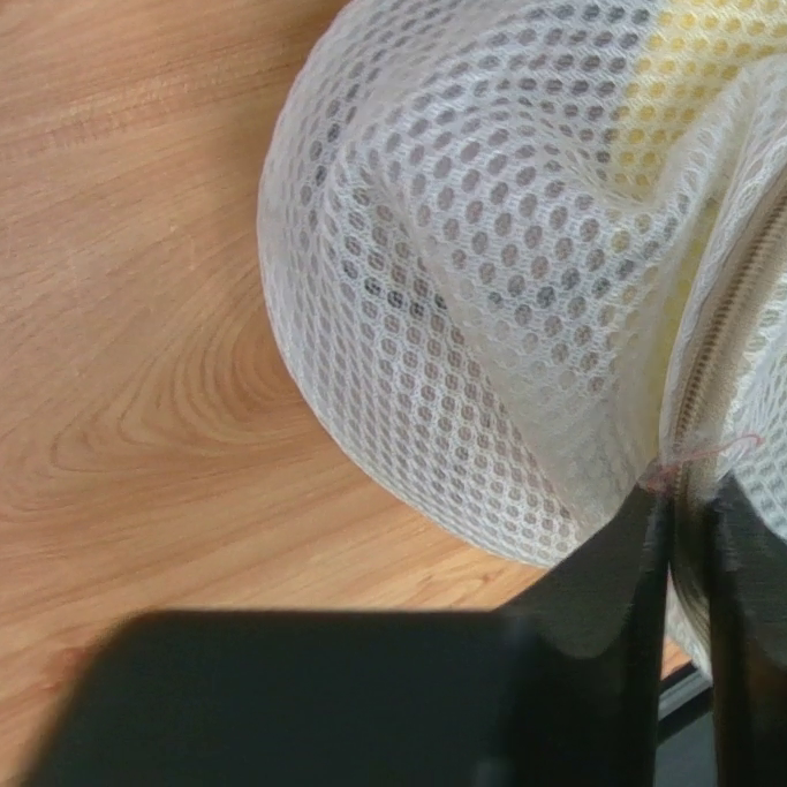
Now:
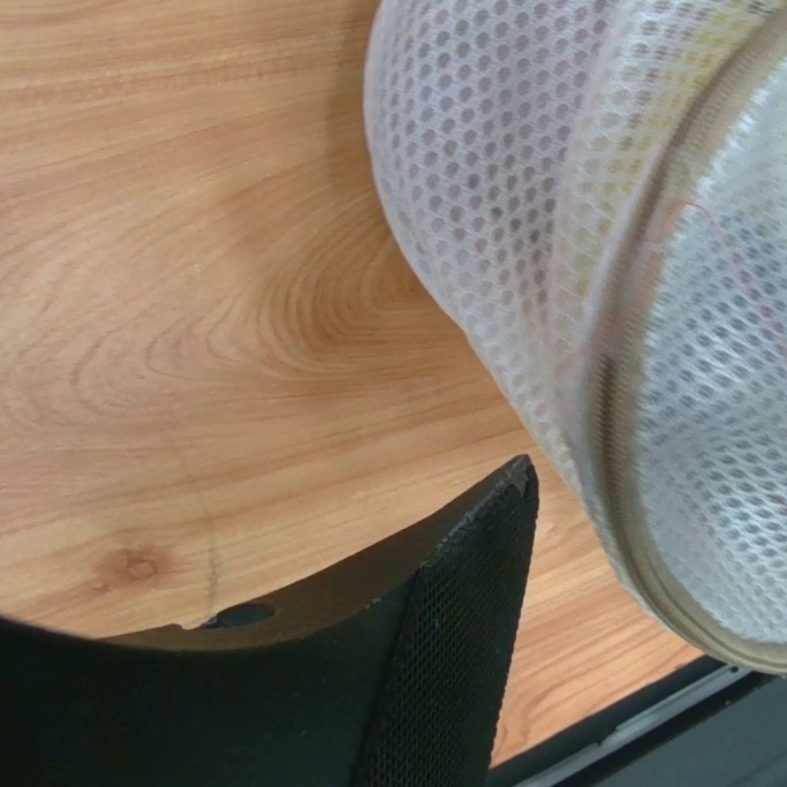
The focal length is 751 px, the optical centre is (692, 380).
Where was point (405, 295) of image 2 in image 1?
hidden
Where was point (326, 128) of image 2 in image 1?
[214, 178]
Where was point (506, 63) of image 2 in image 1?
moved
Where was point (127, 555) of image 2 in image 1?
[73, 653]
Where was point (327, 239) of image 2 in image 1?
[237, 301]
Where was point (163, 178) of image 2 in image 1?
[29, 261]
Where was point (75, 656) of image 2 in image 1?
on the gripper
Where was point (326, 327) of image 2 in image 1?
[251, 395]
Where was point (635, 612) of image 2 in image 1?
hidden
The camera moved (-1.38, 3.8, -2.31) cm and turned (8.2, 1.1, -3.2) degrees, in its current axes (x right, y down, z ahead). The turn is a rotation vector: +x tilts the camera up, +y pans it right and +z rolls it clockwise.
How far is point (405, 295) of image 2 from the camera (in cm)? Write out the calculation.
Same point in image 1: hidden, so can't triangulate
Estimated depth ≈ 21.2 cm
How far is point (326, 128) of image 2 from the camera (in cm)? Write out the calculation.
Same point in image 1: (214, 178)
Lens distortion: small
Without the rotation = (214, 178) rotated by (-8.2, -1.1, 3.2) degrees = (217, 262)
Shift in y = 262 − 128 = 134 px
Pixels from centre = 262 − 380 = -118 px
Depth = (focal length × move down − pixels from centre × move ahead) ÷ shift = (751 × 3.8 − (-118) × (-2.31)) ÷ 134 = (2853.8 − 272.58) ÷ 134 = 2581.22 ÷ 134 = 19.3 cm
